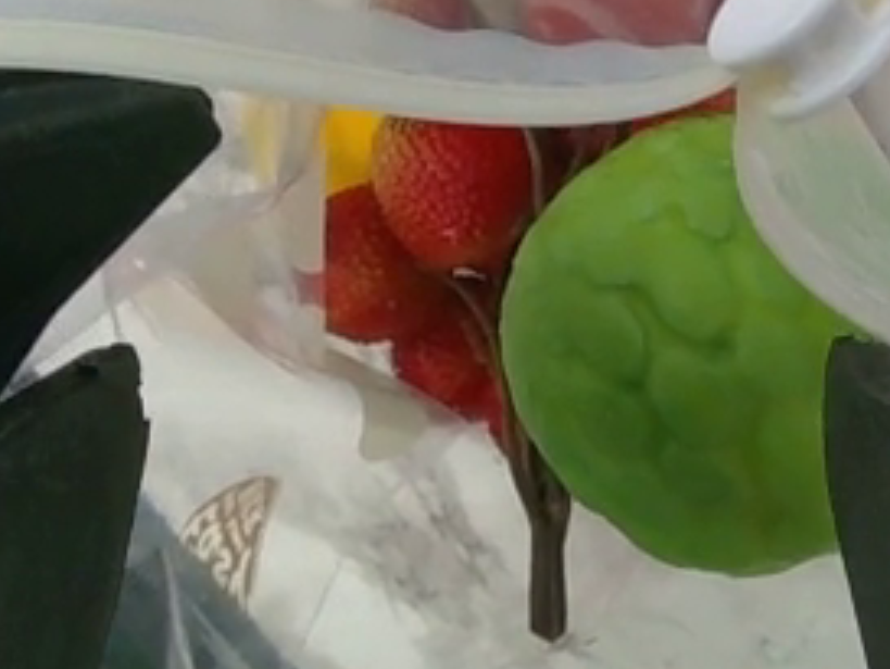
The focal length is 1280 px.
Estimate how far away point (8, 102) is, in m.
0.126
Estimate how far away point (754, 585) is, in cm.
31.4
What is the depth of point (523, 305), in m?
0.209
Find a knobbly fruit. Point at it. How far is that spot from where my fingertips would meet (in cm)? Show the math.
Where the fingertips would meet: pixel (488, 379), depth: about 14.9 cm
Knobbly fruit: pixel (663, 350), depth: about 18.7 cm
Ahead = object depth - fingertip depth = 18.7 - 14.9 = 3.8 cm
Right of the fingertips: about 2.4 cm
Down from the fingertips: about 0.1 cm
Total distance = sqrt(ahead^2 + right^2 + down^2) = sqrt(3.8^2 + 2.4^2 + 0.1^2) = 4.5 cm
